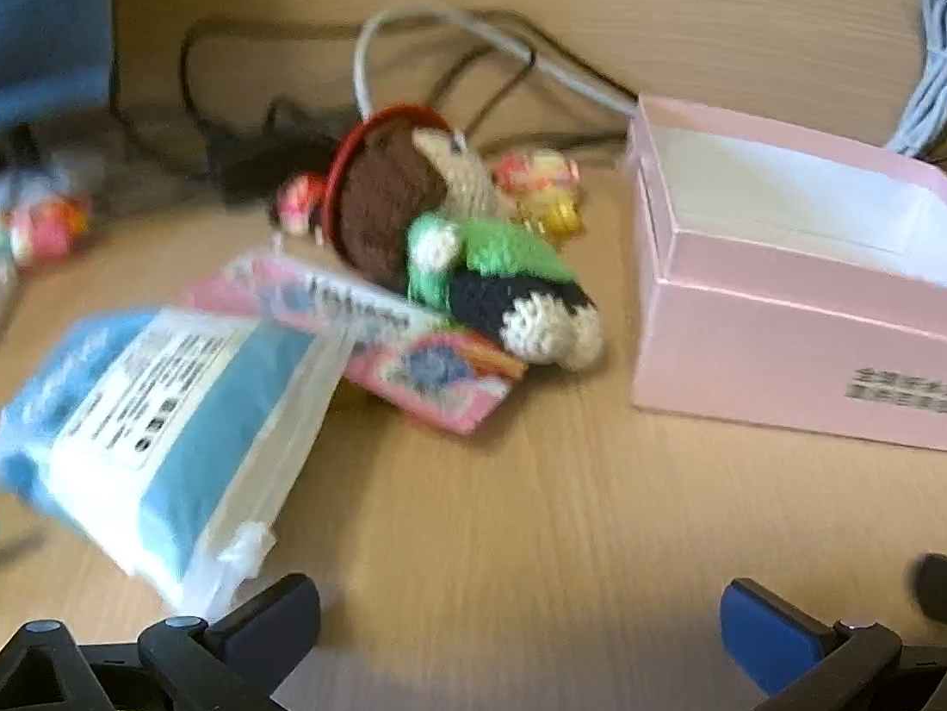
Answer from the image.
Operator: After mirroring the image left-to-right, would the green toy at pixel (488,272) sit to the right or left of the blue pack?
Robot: left
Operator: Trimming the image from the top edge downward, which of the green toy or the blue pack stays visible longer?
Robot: the blue pack
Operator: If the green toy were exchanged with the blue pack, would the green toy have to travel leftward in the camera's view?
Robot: yes
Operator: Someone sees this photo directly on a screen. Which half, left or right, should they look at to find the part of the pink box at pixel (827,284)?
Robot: right
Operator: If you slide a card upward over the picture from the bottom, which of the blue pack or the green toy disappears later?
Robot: the green toy
